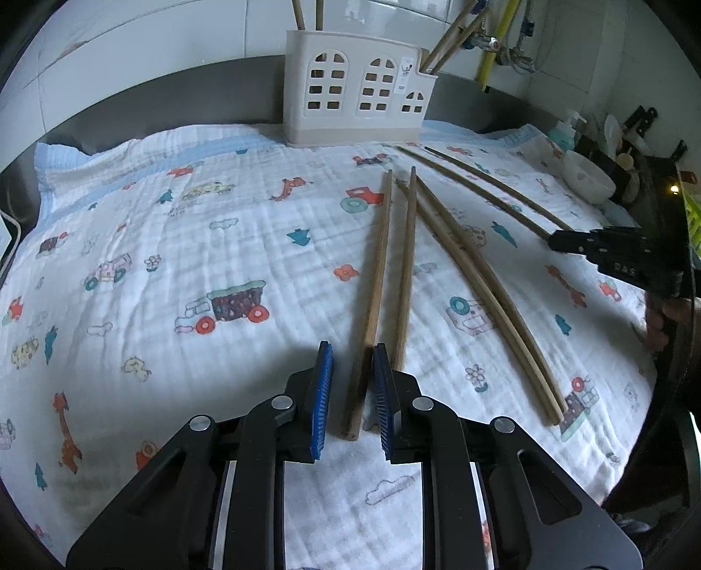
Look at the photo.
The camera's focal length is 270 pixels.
camera to the surface at x=496, y=222 distance pls
(Unit: millimeters) Just the number. Answer: 224
Please report the distance between the lens and the surface at x=358, y=145. (Unit: millimeters) Just the number. Answer: 302
Is it the case that the surface at x=300, y=194 is closer to the camera than the surface at x=253, y=126? (Y/N) Answer: Y.
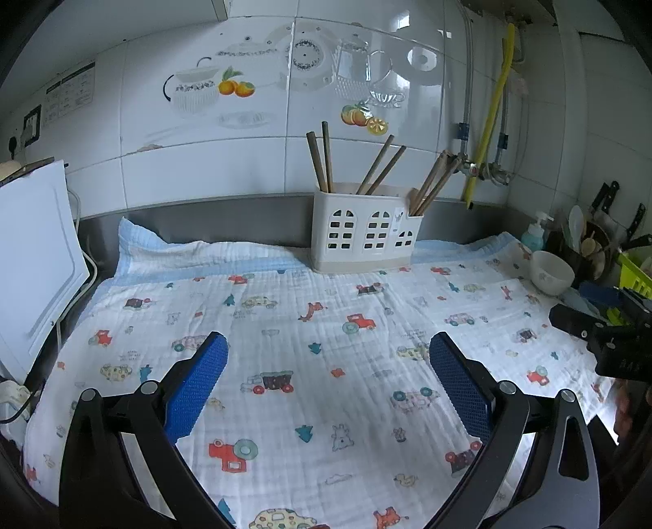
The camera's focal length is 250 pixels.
camera to the surface at x=393, y=416 distance pls
(Unit: millimeters) Just the number. Answer: 208
Please report the distance between the lens and the surface at x=531, y=309. (Unit: millimeters) Just the number. Answer: 360
Is it the case that the surface at x=523, y=248 is closer to the camera than the surface at x=241, y=65? (Y/N) Answer: N.
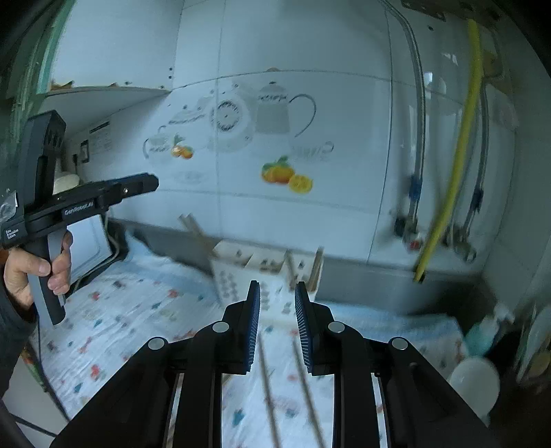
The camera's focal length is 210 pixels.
camera to the surface at x=380, y=257 distance pls
(Unit: millimeters) Just the number. Answer: 399
Please report the distance between the lens and the surface at x=341, y=61. (Unit: millimeters) Just the number. Answer: 264
Is it the case that the surface at x=186, y=129 is closer to the camera than the surface at x=143, y=274? (Y/N) Answer: Y.
